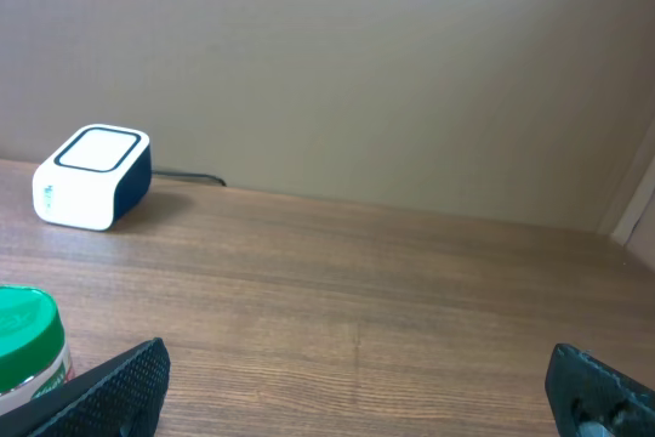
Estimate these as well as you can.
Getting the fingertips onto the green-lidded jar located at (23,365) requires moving 175mm to the left, 84mm down and 80mm forward.
